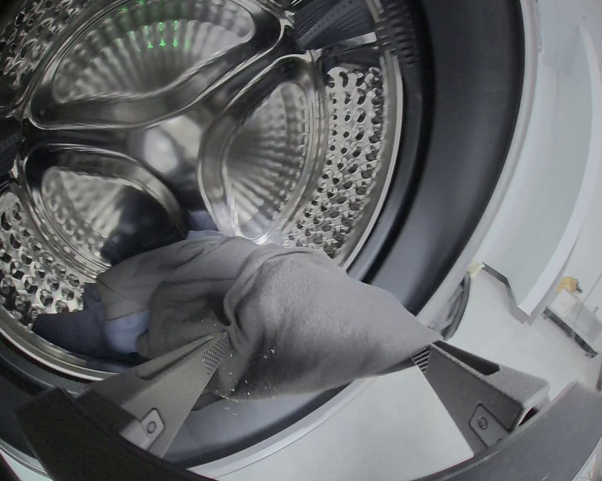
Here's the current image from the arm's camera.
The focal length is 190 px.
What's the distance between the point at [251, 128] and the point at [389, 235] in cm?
About 25.6 cm, straight-line.
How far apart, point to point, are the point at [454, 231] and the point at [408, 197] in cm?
Looks like 3.9 cm.
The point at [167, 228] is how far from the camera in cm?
About 26.7 cm.
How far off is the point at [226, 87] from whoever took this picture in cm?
Maybe 19.6 cm.
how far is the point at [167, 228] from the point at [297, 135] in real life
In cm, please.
Estimated: 27.9 cm.
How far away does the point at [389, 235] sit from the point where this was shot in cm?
Maybe 13.3 cm.
